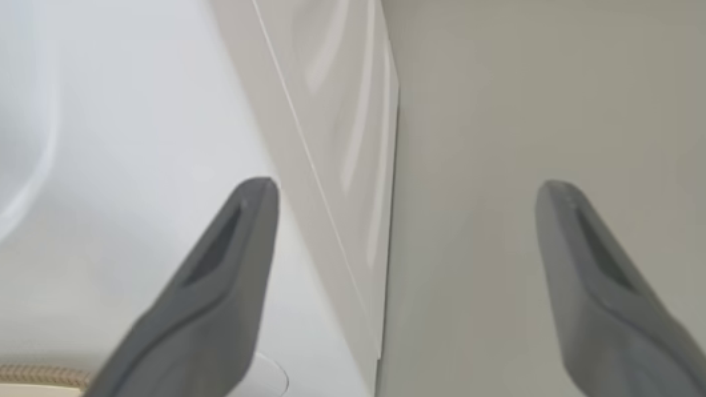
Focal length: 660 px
Q1. The surface at (625, 124) to the surface at (125, 180), how far?
Options: 0.272 m | 0.552 m | 0.387 m
A1. 0.552 m

Q2. The surface at (584, 137): how much farther than the surface at (233, 28)?
Options: 0.730 m | 0.398 m
A2. 0.398 m

Q3. Tell me the distance from the viewpoint to the surface at (365, 220).
Options: 0.100 m | 0.556 m | 0.314 m | 0.177 m
A3. 0.556 m

Q4. How much extra distance from the camera does the surface at (394, 241) have compared with the surface at (630, 301)?
Options: 0.583 m | 2.650 m | 1.243 m | 5.650 m
A4. 0.583 m

Q5. Which object lies further away from the lens, the surface at (625, 124) or the surface at (125, 180)?
Options: the surface at (625, 124) | the surface at (125, 180)
A5. the surface at (625, 124)

Q6. How far is the surface at (365, 220) to the surface at (630, 301)?
Options: 0.474 m | 0.301 m
A6. 0.474 m

